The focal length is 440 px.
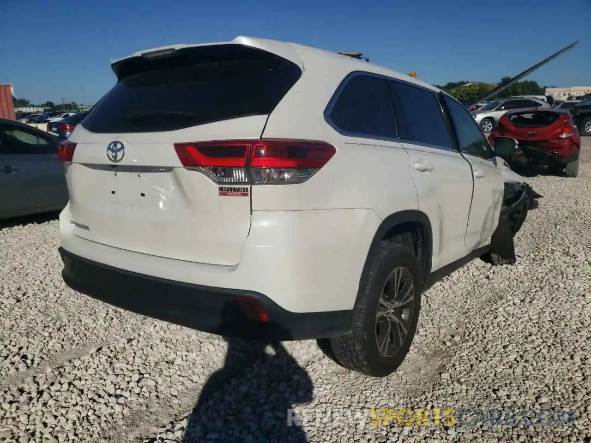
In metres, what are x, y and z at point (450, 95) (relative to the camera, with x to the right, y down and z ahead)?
(1.33, -1.09, 3.82)

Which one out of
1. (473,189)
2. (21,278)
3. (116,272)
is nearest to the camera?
(116,272)

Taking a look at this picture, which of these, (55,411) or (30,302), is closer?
(55,411)

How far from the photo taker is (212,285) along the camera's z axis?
79.1 inches

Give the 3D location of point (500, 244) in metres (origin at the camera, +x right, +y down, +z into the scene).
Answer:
(2.08, 0.24, 4.50)

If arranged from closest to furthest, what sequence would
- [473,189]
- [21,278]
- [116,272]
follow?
[116,272] < [473,189] < [21,278]

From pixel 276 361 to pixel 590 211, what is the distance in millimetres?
6546

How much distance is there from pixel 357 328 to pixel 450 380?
817 millimetres

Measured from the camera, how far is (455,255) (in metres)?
3.42

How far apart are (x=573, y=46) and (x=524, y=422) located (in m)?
7.15

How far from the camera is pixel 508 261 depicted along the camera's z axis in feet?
15.3

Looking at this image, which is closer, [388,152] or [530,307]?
[388,152]

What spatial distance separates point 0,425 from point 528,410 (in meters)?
2.73

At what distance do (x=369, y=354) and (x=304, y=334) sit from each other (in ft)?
1.73

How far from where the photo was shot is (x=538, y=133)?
984 cm

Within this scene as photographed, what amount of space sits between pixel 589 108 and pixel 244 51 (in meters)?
25.0

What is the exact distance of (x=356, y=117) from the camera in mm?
2400

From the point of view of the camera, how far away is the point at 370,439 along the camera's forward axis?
218 centimetres

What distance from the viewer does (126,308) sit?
232 cm

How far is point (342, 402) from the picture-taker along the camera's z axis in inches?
96.0

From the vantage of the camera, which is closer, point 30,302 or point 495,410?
point 495,410

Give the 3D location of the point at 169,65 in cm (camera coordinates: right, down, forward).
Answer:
(-70, -87, 247)

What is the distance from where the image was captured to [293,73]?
216 centimetres
